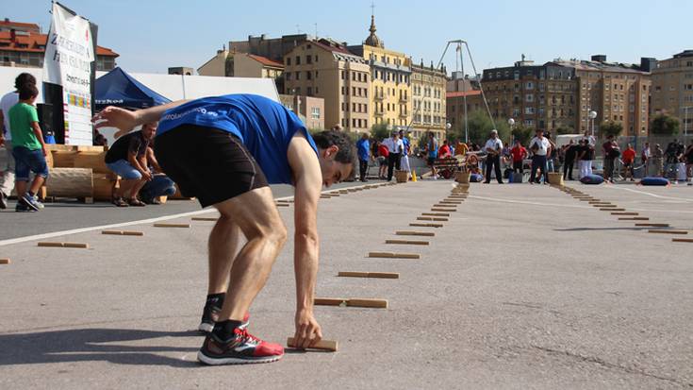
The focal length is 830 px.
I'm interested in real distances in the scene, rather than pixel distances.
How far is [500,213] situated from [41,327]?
10592 mm

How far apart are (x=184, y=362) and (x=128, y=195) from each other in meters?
11.4

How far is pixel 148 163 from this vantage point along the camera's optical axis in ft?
53.0

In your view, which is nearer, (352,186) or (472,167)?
(352,186)

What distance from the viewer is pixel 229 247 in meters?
4.77

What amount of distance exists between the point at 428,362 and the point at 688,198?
18210 millimetres

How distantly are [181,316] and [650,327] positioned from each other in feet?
9.02

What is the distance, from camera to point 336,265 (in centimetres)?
738

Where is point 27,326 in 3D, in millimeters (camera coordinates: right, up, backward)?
(-1784, -734, -4652)

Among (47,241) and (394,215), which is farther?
(394,215)

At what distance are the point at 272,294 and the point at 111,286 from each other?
1233 millimetres

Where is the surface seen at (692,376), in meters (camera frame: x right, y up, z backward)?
(1.56, -0.81, -3.74)

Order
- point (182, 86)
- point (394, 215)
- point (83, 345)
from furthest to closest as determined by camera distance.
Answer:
1. point (182, 86)
2. point (394, 215)
3. point (83, 345)

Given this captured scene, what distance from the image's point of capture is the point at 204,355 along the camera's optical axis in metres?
3.87

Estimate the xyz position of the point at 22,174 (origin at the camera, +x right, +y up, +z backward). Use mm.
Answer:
(-4943, 316, -12664)

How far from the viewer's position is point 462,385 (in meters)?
3.55

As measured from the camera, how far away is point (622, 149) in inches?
1750

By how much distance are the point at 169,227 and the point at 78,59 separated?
7.46m

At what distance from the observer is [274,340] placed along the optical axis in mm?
4371

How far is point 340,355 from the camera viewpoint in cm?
405

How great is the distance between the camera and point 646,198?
20438 mm

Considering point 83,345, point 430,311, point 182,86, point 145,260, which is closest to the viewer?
point 83,345
